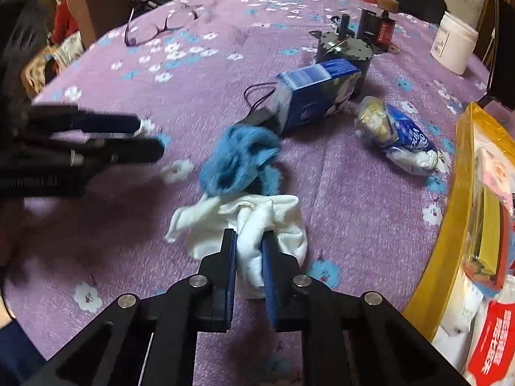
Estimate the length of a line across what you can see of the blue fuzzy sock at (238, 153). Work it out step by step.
Actual size ≈ 4.3 cm
Edge pixels: (238, 123), (240, 195)
Apparent size = √((240 - 238)² + (195 - 123)²) = 72 px
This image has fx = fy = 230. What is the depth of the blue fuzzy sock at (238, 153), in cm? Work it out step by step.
Depth = focal length · actual size / apparent size = 230 · 4.3 / 72 = 13.7 cm
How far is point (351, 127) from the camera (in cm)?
19.3
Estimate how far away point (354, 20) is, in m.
0.354
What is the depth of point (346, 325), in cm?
6.2
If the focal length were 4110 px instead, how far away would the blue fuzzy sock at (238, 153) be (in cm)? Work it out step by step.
Depth = focal length · actual size / apparent size = 4110 · 4.3 / 72 = 245.5 cm
